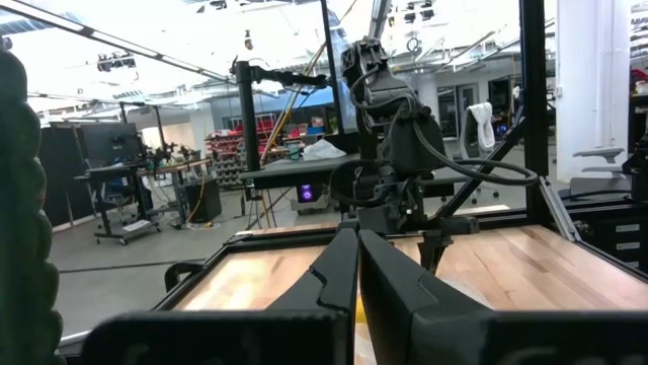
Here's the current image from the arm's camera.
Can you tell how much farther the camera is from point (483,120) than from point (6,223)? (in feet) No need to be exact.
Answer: ~11 feet
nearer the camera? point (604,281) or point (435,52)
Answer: point (604,281)
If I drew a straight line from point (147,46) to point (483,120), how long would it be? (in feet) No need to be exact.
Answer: ~14 feet
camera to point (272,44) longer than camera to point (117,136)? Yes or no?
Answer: yes
